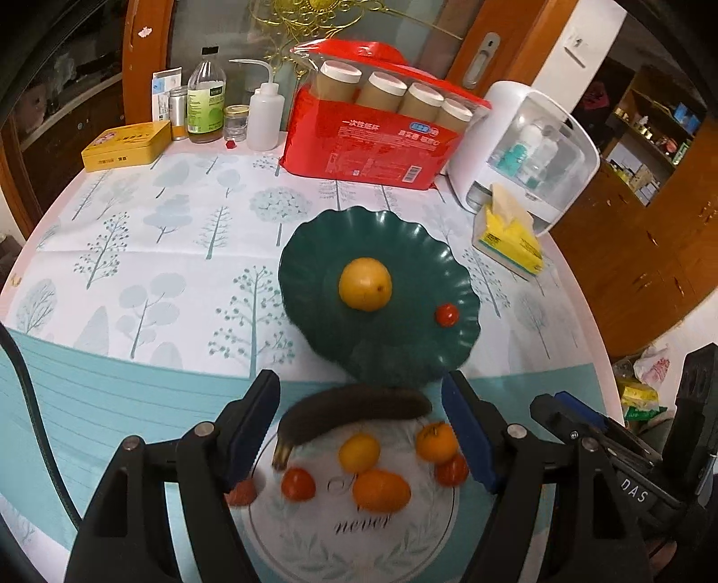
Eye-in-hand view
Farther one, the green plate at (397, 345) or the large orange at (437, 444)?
the green plate
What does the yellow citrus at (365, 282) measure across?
about 5.1 centimetres
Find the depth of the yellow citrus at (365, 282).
about 25.9 centimetres
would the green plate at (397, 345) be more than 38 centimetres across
no
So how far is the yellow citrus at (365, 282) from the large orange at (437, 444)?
about 16.2 centimetres
